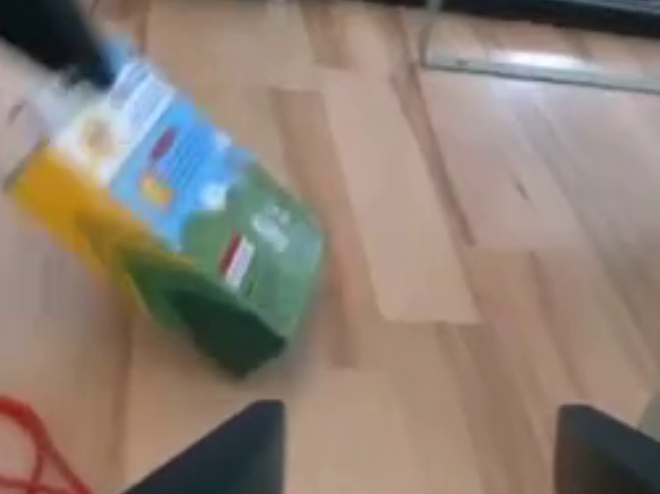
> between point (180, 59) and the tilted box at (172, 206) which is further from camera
Point (180, 59)
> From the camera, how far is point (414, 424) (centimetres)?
~28.9 cm
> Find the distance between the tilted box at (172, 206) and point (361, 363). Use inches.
~3.5 in
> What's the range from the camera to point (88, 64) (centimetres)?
~27.0 cm
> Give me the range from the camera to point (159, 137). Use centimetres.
~28.6 cm
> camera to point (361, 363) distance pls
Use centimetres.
~30.8 cm
